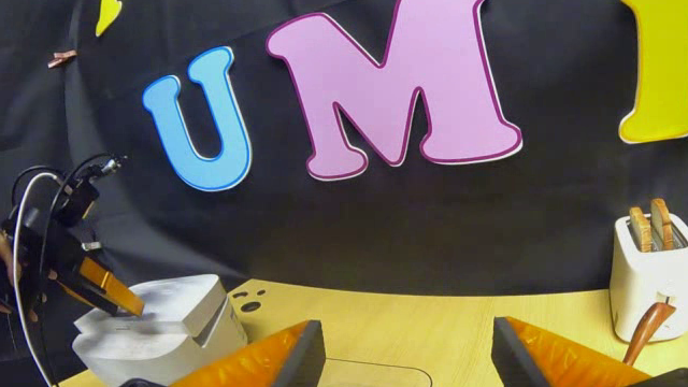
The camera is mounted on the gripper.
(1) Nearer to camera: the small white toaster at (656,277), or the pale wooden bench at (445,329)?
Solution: The small white toaster
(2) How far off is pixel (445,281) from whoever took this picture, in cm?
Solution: 64.2 cm
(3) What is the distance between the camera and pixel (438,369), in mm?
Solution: 458 mm
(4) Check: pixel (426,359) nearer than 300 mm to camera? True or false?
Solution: False
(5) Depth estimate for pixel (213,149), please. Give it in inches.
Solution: 26.8 in
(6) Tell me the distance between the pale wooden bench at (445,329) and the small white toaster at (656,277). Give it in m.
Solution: 0.377 m
